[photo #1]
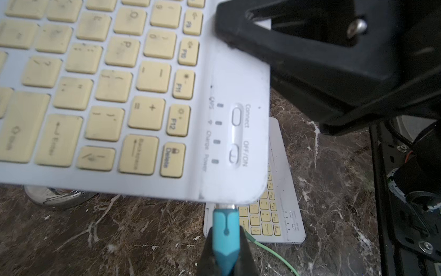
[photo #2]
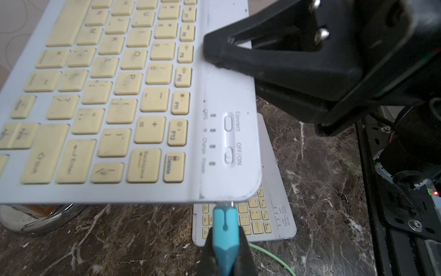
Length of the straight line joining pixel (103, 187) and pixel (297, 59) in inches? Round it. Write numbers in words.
four inches
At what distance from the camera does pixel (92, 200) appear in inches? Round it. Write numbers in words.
three inches
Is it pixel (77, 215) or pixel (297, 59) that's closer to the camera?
pixel (297, 59)
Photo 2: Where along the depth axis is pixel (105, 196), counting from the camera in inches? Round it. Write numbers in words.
three inches
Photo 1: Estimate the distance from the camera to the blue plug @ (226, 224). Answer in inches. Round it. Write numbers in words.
three inches
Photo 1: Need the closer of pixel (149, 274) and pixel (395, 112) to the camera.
pixel (395, 112)
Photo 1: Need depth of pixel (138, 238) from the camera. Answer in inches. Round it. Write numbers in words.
ten inches
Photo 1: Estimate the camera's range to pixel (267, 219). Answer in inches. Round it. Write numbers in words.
eleven inches
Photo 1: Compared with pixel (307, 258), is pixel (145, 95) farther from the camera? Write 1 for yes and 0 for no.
0
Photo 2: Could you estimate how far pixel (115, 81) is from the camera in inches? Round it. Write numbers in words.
four inches
